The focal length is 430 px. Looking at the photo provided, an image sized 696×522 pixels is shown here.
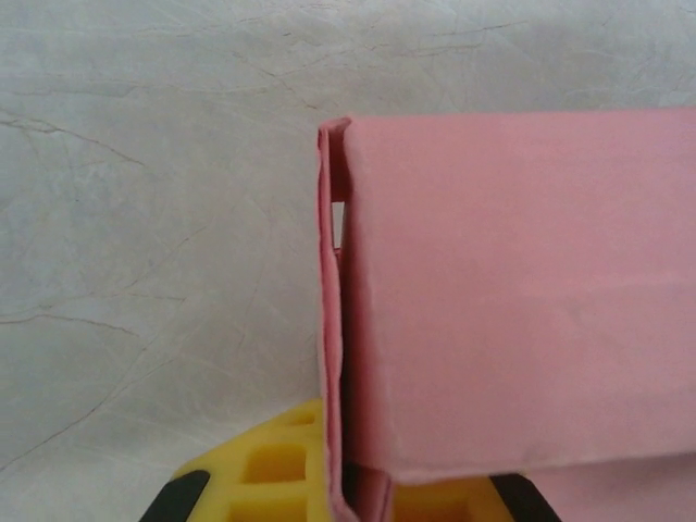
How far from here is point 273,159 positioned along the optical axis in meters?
0.149

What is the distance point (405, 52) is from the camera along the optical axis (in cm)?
16.7

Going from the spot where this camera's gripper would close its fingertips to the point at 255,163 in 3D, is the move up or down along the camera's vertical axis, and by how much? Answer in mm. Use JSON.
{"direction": "up", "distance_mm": 69}

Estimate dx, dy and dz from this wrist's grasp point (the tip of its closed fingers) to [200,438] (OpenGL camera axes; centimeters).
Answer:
(-4.4, -1.9, -3.7)

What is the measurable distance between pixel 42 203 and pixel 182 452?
0.088 metres

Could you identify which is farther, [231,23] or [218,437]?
[231,23]

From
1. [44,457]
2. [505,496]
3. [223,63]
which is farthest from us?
[223,63]

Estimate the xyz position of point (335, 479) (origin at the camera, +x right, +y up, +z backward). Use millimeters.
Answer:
(-1, -31, -61)

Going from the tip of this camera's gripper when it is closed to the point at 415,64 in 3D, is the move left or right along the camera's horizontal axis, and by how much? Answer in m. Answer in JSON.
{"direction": "right", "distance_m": 0.028}

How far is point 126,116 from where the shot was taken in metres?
0.141

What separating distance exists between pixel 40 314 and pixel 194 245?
4.9cm

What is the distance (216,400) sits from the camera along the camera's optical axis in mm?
132

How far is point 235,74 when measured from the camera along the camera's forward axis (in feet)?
0.495

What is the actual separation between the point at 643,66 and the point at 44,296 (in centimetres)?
25.5

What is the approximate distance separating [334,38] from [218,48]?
0.044 m

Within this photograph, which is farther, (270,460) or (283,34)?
(283,34)

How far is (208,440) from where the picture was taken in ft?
0.426

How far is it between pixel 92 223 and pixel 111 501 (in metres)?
0.083

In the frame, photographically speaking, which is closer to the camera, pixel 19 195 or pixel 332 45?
pixel 19 195

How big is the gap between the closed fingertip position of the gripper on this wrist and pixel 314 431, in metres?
0.019

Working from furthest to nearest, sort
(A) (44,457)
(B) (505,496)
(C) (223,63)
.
(C) (223,63) > (A) (44,457) > (B) (505,496)

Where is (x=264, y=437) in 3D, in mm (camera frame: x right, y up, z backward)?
(-13, -30, -73)

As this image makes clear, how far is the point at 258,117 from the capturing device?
0.150 meters

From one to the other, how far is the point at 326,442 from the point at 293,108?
120 mm

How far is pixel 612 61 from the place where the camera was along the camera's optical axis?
0.619 ft

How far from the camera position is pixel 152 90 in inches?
5.67

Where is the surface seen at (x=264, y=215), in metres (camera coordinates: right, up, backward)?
(-0.026, 0.016, -0.145)
